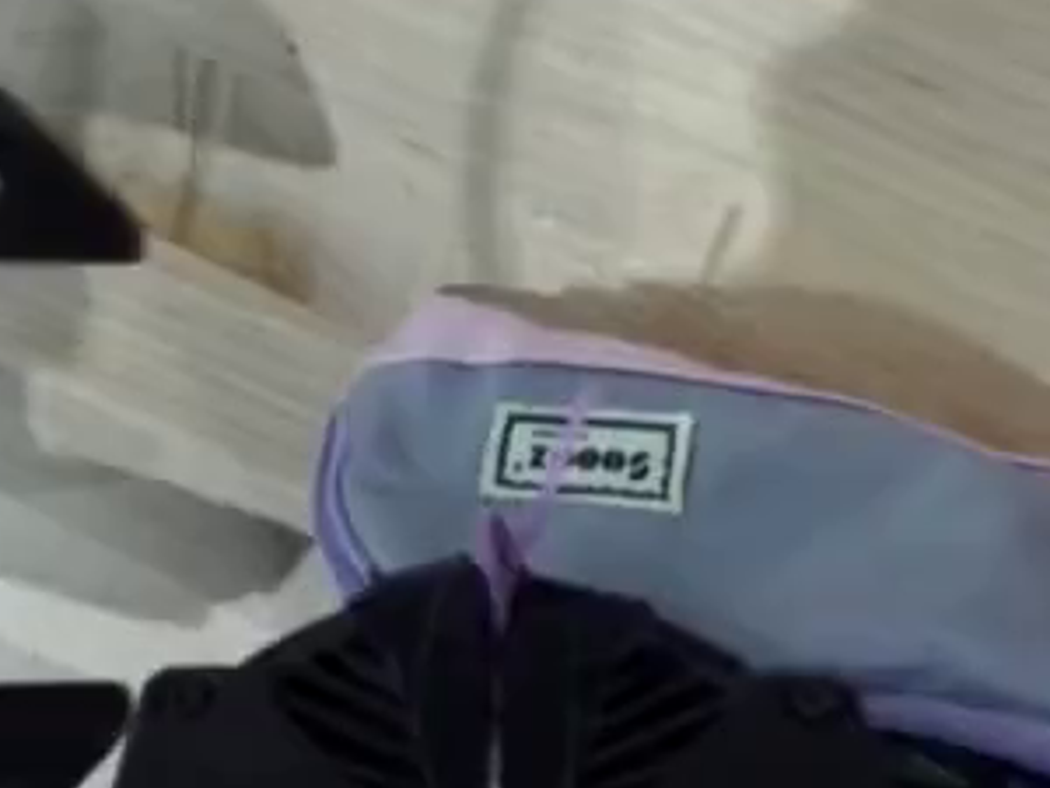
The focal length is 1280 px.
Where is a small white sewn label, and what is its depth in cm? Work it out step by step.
Position in the image: (628, 457)
Opposite edges: (487, 447), (686, 464)
Span in the image = sqrt((686 - 487)^2 + (464 - 447)^2) = 200 px
Physical span: about 3.9 cm
Depth = focal length * physical span / span in the image = 1280 * 3.9 / 200 = 25.0 cm
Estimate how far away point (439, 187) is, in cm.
29.1
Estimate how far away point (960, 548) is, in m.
0.225
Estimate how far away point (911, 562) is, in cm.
22.5
